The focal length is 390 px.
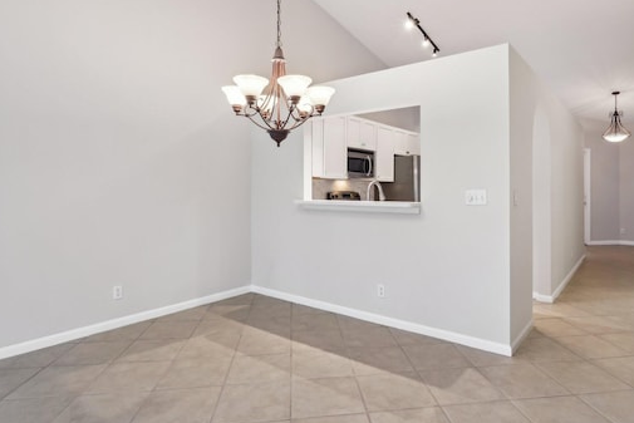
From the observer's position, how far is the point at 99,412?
91.3 inches

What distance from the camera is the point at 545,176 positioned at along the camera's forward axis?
3.95 m

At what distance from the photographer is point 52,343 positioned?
3325mm

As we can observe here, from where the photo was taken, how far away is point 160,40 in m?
3.81

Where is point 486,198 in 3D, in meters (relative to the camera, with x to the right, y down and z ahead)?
(1.27, -0.09, 2.82)

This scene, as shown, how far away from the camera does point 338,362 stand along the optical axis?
2.82 meters

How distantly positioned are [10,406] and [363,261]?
2.55 meters

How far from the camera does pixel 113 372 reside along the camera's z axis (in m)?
2.82

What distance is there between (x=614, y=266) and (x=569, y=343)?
12.8 feet

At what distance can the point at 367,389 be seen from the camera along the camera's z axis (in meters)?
2.42

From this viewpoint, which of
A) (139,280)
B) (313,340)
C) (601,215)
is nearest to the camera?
(313,340)

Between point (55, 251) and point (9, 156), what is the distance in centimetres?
79

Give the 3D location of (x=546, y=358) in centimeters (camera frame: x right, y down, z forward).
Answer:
(165, 105, 272)

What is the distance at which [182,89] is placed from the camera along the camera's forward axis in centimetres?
400

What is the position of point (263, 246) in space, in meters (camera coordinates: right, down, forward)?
(-0.60, 0.39, 4.55)

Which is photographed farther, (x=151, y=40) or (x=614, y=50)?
(x=614, y=50)

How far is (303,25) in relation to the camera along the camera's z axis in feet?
16.3

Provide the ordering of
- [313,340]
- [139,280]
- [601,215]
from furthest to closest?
[601,215] > [139,280] > [313,340]

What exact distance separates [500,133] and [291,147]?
218 centimetres

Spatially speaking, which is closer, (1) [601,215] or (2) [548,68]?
(2) [548,68]

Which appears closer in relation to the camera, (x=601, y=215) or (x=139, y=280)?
(x=139, y=280)

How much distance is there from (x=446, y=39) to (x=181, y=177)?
374 centimetres

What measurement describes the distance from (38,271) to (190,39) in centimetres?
249
